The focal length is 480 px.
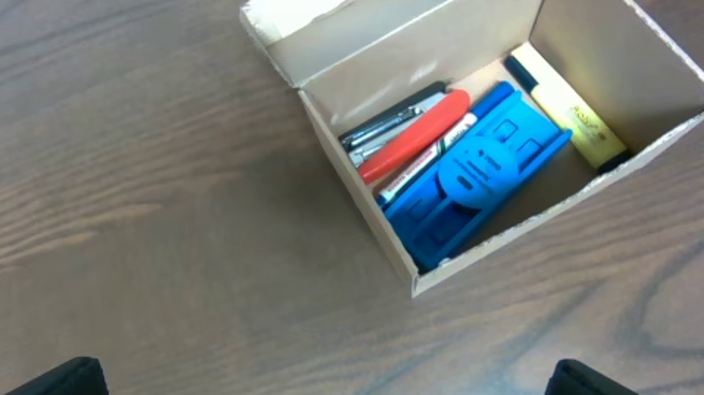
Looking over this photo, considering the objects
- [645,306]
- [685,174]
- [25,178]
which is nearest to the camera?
[645,306]

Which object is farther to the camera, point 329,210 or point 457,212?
point 329,210

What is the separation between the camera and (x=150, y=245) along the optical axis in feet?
1.246

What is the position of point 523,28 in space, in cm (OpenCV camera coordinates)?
(12.8, -12.6, 37.0)

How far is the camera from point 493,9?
0.325 metres

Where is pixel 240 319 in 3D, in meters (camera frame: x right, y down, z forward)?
(-0.085, 0.092, 0.352)

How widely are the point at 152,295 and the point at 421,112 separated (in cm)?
25.6

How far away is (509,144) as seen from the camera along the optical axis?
354 millimetres

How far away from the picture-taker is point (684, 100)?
10.97 inches

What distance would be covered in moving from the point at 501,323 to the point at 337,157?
16.4 centimetres

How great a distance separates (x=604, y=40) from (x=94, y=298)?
414 mm

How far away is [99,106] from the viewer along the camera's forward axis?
430 millimetres

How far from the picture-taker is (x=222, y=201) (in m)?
0.384

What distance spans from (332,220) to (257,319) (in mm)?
93

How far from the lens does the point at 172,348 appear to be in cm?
35.2

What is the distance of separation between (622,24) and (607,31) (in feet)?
0.050

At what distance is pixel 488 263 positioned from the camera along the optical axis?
13.57 inches

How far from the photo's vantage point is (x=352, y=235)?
0.363 metres

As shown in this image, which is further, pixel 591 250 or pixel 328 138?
pixel 591 250

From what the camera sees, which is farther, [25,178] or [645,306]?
[25,178]

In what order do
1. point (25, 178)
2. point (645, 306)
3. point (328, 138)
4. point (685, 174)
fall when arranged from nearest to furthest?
point (328, 138) → point (645, 306) → point (685, 174) → point (25, 178)

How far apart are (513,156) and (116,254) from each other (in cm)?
32.0

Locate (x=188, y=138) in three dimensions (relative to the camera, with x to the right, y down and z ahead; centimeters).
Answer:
(-14.1, -5.1, 40.6)
